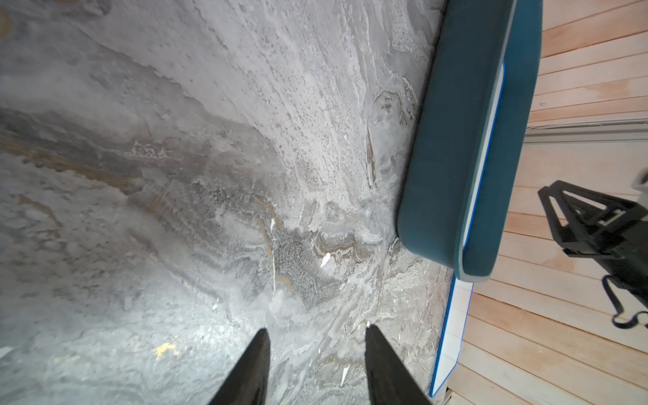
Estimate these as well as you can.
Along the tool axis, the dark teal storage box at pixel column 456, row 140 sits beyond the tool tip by 14.9 cm.
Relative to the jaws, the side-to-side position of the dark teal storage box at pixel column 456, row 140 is 12.7 cm right.
